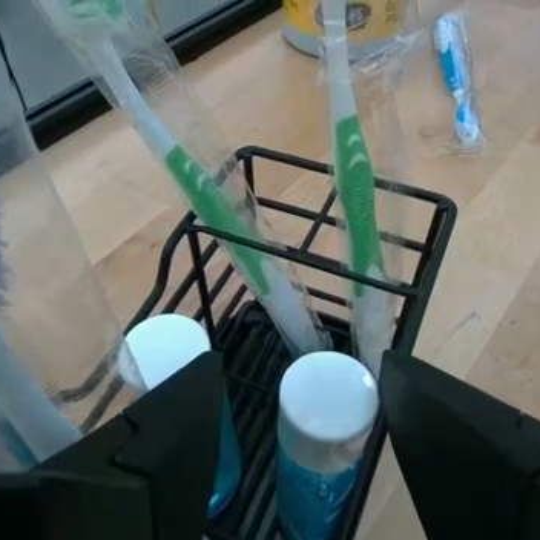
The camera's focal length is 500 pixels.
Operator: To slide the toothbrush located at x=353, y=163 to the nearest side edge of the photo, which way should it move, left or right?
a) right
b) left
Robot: a
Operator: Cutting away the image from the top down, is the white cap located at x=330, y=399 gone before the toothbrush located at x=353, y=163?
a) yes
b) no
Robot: b
